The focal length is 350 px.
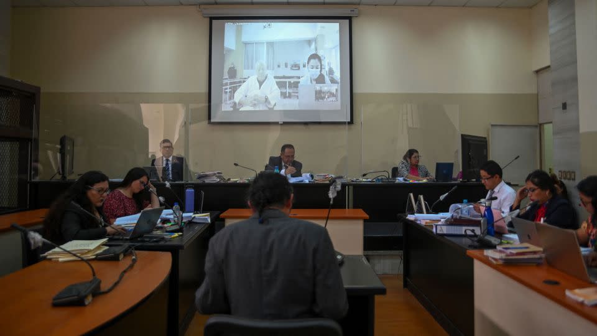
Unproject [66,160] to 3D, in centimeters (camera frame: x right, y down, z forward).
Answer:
(-311, -10, 470)

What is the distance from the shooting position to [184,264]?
8.57 feet

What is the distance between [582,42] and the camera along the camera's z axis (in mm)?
3473

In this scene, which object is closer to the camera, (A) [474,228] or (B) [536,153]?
(A) [474,228]

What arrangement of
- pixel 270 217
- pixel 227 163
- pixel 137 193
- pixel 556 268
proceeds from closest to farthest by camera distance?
pixel 270 217 < pixel 556 268 < pixel 137 193 < pixel 227 163

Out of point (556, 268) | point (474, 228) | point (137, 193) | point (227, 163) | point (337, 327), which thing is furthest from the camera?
point (227, 163)

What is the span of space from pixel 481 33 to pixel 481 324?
5318mm

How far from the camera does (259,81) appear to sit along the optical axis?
5.73 meters

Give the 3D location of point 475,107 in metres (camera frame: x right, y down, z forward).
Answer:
(2.94, -1.00, 5.83)

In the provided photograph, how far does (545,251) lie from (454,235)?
0.80 metres

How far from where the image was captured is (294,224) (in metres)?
1.25

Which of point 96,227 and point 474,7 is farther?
point 474,7

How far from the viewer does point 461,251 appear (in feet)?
7.73

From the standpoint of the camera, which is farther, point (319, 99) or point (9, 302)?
point (319, 99)

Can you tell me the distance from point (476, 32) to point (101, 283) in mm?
6401

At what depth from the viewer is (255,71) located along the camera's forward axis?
18.8ft

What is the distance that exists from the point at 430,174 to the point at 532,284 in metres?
3.81

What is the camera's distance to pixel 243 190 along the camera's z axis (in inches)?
158

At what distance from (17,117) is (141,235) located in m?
3.09

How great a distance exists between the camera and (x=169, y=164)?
4480 millimetres

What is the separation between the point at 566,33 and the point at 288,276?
13.7 ft

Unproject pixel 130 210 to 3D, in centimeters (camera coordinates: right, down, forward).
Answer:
(-149, 37, 312)

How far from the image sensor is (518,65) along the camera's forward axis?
19.3 feet
